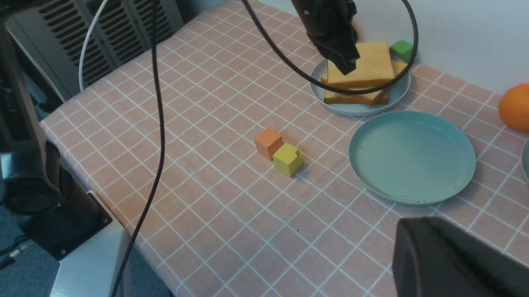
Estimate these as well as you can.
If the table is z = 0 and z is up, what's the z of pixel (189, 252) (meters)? 0.000
